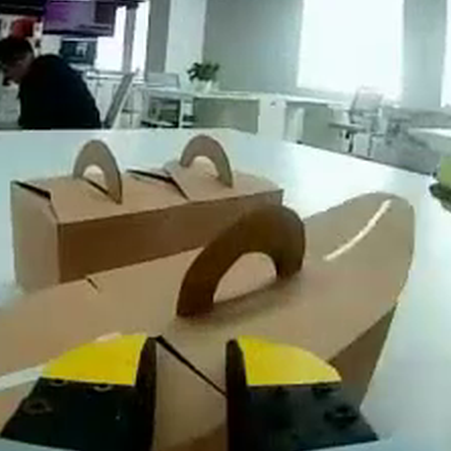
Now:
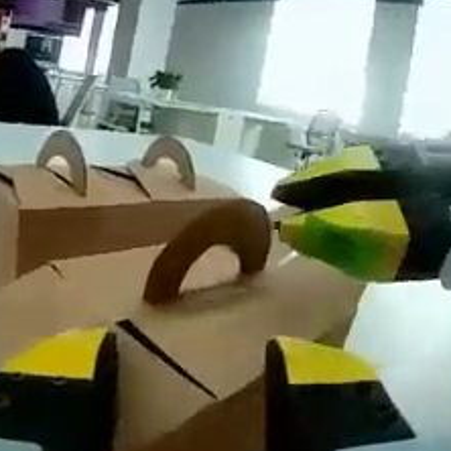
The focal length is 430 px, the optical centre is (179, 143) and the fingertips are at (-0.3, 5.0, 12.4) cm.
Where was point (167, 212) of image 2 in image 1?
[204, 214]
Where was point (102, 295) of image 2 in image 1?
[137, 308]
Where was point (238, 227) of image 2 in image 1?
[270, 234]
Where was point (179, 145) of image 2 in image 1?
[215, 142]
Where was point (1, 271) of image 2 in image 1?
[44, 283]
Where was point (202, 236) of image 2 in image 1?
[231, 246]
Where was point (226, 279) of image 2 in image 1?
[262, 285]
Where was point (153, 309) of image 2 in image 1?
[187, 322]
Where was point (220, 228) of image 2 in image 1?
[250, 236]
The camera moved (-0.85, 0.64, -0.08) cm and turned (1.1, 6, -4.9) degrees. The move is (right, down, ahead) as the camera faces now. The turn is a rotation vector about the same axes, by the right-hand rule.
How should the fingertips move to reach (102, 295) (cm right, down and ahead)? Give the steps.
In image 1: (137, 308)
Lens distortion: large, but it mostly cancels out here
Corrected for the turn = (137, 308) rotated by (-1.1, -6, 4.9) degrees = (76, 314)
Parallax in x = 76 - 102 = -26 px
Pixels from centre = 76 - 179 = -103 px
Depth = (focal length * move right - pixels from centre * move ahead) / parallax = (430 * (-0.85) - (-103) * (-0.08)) / (-26) = (-365.5 - 8.24) / (-26) = -373.74 / (-26) = 14.4 cm
Right of the camera: about -2.7 cm
Down from the camera: about 5.4 cm
Offset = (right, down, depth) - fingertips = (-2.7, 5.4, 14.4) - (-0.3, 5.0, 12.4) = (-2.4, 0.4, 2.0) cm
Would the fingertips close on that exact spot? no
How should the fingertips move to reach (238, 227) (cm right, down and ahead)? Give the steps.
In image 1: (270, 234)
Lens distortion: small
Corrected for the turn = (270, 234) rotated by (-1.1, -6, 4.9) degrees = (216, 247)
Parallax in x = 216 - 238 = -22 px
Pixels from centre = 216 - 179 = 37 px
Depth = (focal length * move right - pixels from centre * move ahead) / parallax = (430 * (-0.85) - 37 * (-0.08)) / (-22) = (-365.5 - (-2.96)) / (-22) = -362.54 / (-22) = 16.5 cm
Right of the camera = (x - centre x) * depth / focal length = (238 - 179) * 16.5 / 430 = 2.3 cm
Down from the camera = (y - centre y) * depth / focal length = (227 - 143) * 16.5 / 430 = 3.2 cm
Offset = (right, down, depth) - fingertips = (2.3, 3.2, 16.5) - (-0.3, 5.0, 12.4) = (2.6, -1.8, 4.1) cm
Would the fingertips close on that exact spot? no
